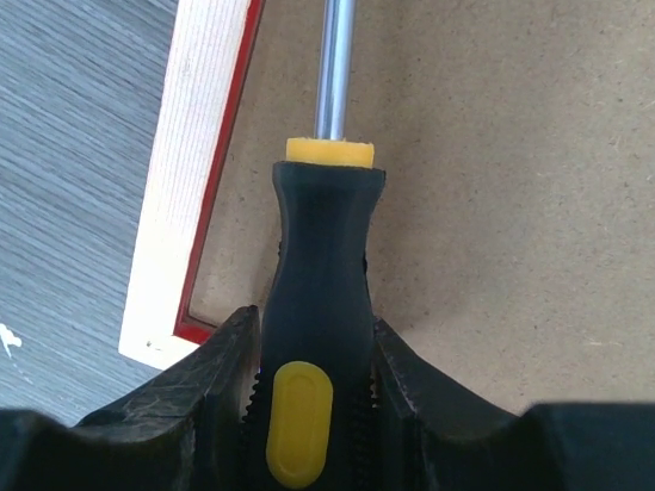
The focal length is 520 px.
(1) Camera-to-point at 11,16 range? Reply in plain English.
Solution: The camera depth at the point at 11,16 is 13.9 centimetres.
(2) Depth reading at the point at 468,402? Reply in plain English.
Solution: From where the picture was taken, the point at 468,402 is about 8.2 centimetres away.
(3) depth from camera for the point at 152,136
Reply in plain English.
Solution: From the viewpoint of this photo, the point at 152,136 is 14.7 centimetres away.
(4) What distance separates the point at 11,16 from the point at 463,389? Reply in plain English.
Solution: The point at 11,16 and the point at 463,389 sit about 14.8 centimetres from each other.
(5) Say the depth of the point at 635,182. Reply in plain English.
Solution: The camera's distance to the point at 635,182 comes out to 13.4 centimetres.
